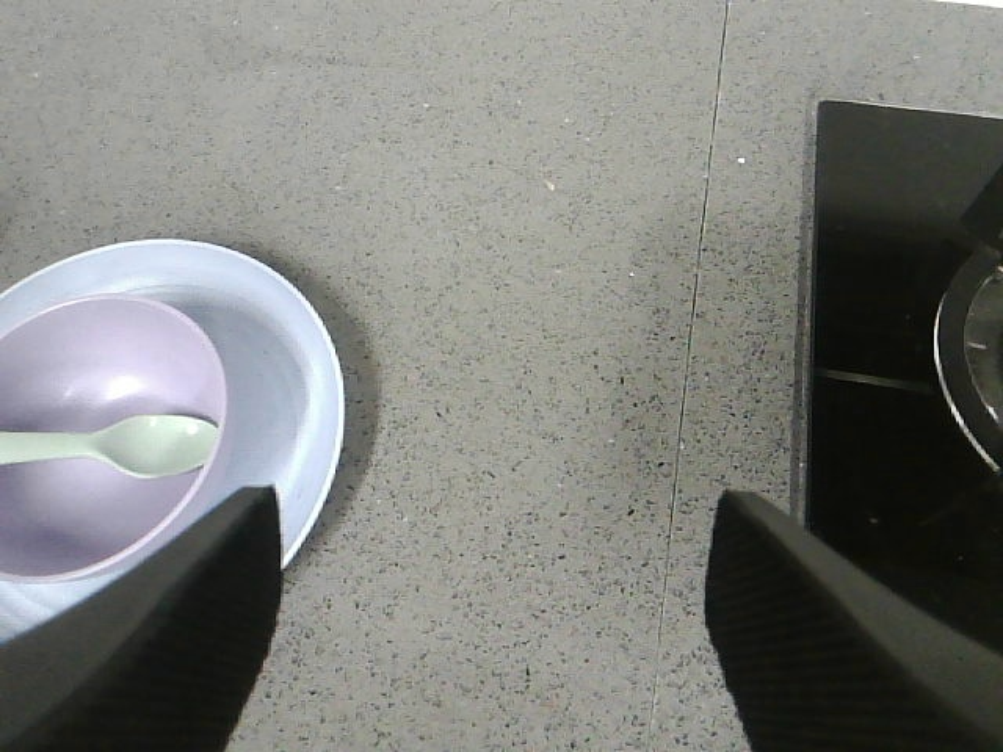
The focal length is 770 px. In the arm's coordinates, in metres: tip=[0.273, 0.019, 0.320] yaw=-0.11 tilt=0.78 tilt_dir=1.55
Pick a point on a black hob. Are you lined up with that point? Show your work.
Black hob: pixel (901, 314)
Spot straight below the gripper: (533, 640)
Gap right in the picture ≈ 0.193 m
Gap up in the picture ≈ 0.165 m
Picture right, in the arm's axes = (cos(yaw), sin(yaw)) = (cos(-0.11), sin(-0.11)) = (0.994, -0.110)
Picture up, in the arm's axes = (-sin(yaw), cos(yaw)) = (0.110, 0.994)
Move = gap right × picture right + gap up × picture up = 0.193 × (0.994, -0.110) + 0.165 × (0.110, 0.994) = (0.210, 0.143) m
Target = tip + move = (0.273, 0.019) + (0.210, 0.143) = (0.483, 0.162) m
Length of the move = √(0.210² + 0.143²) = 0.254 m
Lined up (within 0.02 m)? 0.254 ≥ 0.02, so no
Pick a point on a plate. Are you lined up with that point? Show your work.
Plate: pixel (298, 376)
Spot straight below the gripper: (533, 640)
Gap right in the picture ≈ -0.121 m
Gap up in the picture ≈ 0.127 m
Picture right, in the arm's axes = (cos(yaw), sin(yaw)) = (cos(-0.11), sin(-0.11)) = (0.994, -0.110)
Picture up, in the arm's axes = (-sin(yaw), cos(yaw)) = (0.110, 0.994)
Move = gap right × picture right + gap up × picture up = -0.121 × (0.994, -0.110) + 0.127 × (0.110, 0.994) = (-0.106, 0.140) m
Target = tip + move = (0.273, 0.019) + (-0.106, 0.140) = (0.167, 0.159) m
Length of the move = √((-0.106)² + 0.140²) = 0.176 m
Lined up (within 0.02 m)? 0.176 ≥ 0.02, so no
